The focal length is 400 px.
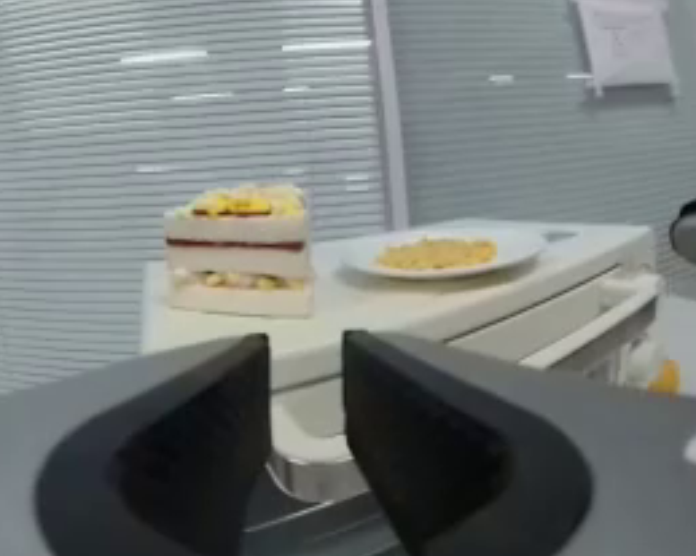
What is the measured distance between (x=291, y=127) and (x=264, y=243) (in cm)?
60.7

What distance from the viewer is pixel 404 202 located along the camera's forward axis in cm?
80.7

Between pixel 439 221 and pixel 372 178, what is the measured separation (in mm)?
173

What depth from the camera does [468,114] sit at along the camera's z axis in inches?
31.98

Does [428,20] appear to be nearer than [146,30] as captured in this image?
No

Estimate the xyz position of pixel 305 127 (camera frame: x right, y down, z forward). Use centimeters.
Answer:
(-8.2, -29.4, 75.6)

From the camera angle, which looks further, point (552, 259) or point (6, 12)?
point (6, 12)

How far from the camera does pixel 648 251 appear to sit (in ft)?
1.11

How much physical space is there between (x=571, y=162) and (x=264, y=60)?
2.416 feet

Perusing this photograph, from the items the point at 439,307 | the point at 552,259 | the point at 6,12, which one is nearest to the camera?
the point at 439,307

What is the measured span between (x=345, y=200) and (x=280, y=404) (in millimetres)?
652

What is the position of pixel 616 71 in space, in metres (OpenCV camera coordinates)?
(0.692, -0.457, 0.838)

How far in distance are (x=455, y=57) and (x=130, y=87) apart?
0.71 metres

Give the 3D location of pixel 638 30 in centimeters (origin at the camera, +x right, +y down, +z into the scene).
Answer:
(79.6, -57.2, 82.5)

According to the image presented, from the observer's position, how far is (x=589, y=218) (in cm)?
92.1

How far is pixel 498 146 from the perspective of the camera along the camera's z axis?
84.0 cm

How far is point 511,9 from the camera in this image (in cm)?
77.0

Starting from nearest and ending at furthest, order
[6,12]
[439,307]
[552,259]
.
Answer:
1. [439,307]
2. [552,259]
3. [6,12]

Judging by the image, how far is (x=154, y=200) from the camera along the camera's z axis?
74.5cm

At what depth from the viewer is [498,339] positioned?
0.820 feet

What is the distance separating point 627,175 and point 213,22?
1.05m

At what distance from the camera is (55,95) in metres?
0.65

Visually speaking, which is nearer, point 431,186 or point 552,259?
point 552,259
